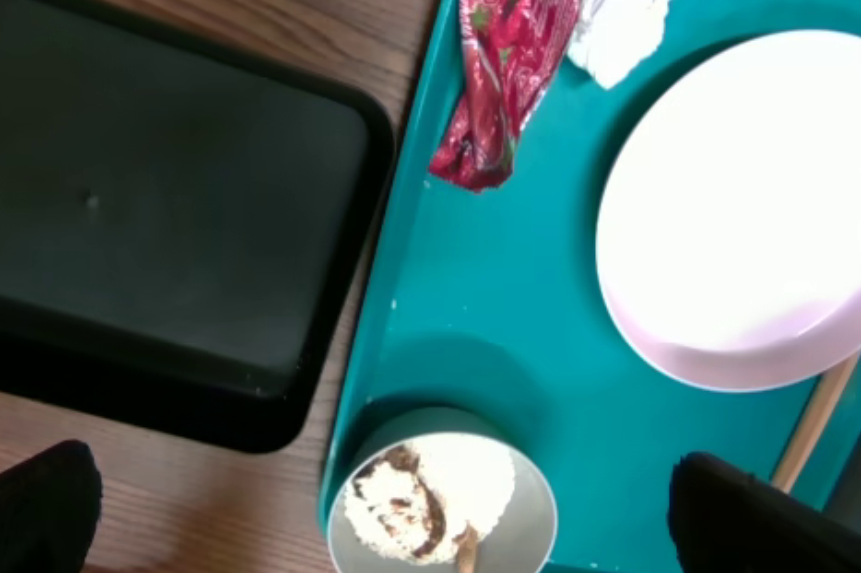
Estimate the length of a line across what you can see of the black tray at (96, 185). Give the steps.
Real span ≈ 19.3 cm
Edges: (10, 391), (106, 6)
Span in pixels = sqrt((106 - 10)^2 + (391 - 6)^2) = 397 px
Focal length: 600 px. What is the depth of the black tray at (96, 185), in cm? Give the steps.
Distance = focal length * real span / span in pixels = 600 * 19.3 / 397 = 29.2 cm
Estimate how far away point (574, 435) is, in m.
0.356
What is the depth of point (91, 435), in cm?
33.9
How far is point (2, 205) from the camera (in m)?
0.296
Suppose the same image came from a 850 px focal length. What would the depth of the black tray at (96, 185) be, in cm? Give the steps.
Distance = focal length * real span / span in pixels = 850 * 19.3 / 397 = 41.3 cm
